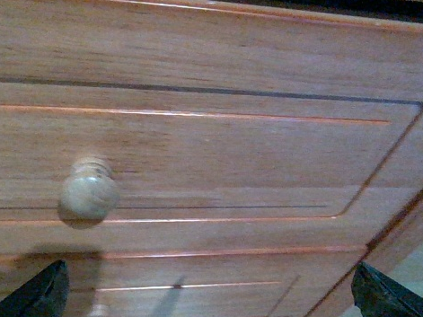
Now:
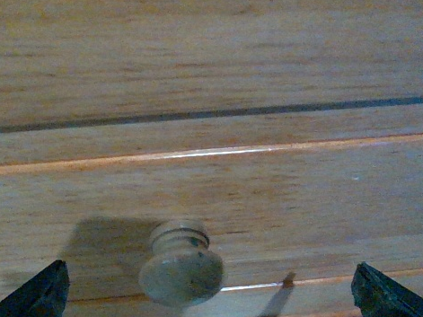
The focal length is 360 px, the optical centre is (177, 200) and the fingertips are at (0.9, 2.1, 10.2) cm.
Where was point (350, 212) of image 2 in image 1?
[207, 165]
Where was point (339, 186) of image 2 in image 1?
[197, 144]
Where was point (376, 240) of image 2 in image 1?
[229, 189]
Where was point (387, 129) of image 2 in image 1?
[221, 109]
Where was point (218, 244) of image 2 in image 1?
[119, 180]
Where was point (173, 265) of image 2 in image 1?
[80, 182]
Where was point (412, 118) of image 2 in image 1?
[235, 103]
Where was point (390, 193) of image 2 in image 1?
[231, 154]
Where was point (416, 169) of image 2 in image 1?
[244, 138]
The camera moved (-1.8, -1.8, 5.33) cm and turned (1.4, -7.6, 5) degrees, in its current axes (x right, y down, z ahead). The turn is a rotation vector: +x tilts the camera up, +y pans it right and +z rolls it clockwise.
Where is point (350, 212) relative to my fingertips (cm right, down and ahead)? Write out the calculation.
In image 1: (207, 165)
Lens distortion: small
With the camera's turn undone = (207, 165) rotated by (-1.4, 7.6, -5) degrees = (253, 169)
Disparity in x = 253 − 350 = -97 px
Pixels from centre = 253 − 177 = 76 px
Depth = (focal length × move right − pixels from centre × move ahead) ÷ disparity = (360 × (-1.8) − 76 × 5.33) ÷ (-97) = (-648 − 405.08) ÷ (-97) = -1053.08 ÷ (-97) = 10.9 cm
Right of the camera = (x − centre x) × depth ÷ focal length = (350 − 177) × 10.9 ÷ 360 = 5.2 cm
Down from the camera = (y − centre y) × depth ÷ focal length = (212 − 200) × 10.9 ÷ 360 = 0.4 cm
Offset = (right, down, depth) − fingertips = (5.2, 0.4, 10.9) − (0.9, 2.1, 10.2) = (4.3, -1.7, 0.7) cm
If I closed now, would that point be between the fingertips? maybe
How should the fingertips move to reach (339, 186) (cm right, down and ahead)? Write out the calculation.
In image 1: (197, 144)
Lens distortion: small
With the camera's turn undone = (197, 144) rotated by (-1.4, 7.6, -5) degrees = (241, 149)
Disparity in x = 241 − 339 = -98 px
Pixels from centre = 241 − 177 = 64 px
Depth = (focal length × move right − pixels from centre × move ahead) ÷ disparity = (360 × (-1.8) − 64 × 5.33) ÷ (-98) = (-648 − 341.12) ÷ (-98) = -989.12 ÷ (-98) = 10.1 cm
Right of the camera = (x − centre x) × depth ÷ focal length = (339 − 177) × 10.1 ÷ 360 = 4.5 cm
Down from the camera = (y − centre y) × depth ÷ focal length = (186 − 200) × 10.1 ÷ 360 = -0.4 cm
Offset = (right, down, depth) − fingertips = (4.5, -0.4, 10.1) − (0.9, 2.1, 10.2) = (3.6, -2.5, -0.1) cm
If I closed now, would that point be between the fingertips? no
